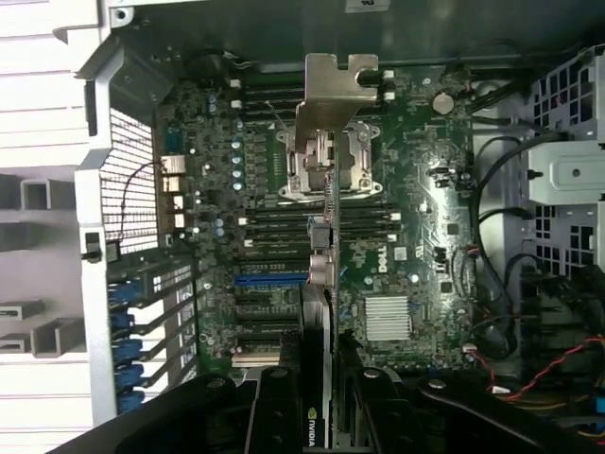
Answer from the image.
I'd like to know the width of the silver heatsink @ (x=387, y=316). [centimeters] ~4.3 cm
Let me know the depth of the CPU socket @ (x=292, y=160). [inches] ~14.6 in
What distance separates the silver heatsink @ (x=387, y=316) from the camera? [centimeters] ~37.0 cm
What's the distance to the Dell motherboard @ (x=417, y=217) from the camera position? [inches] ~14.5 in
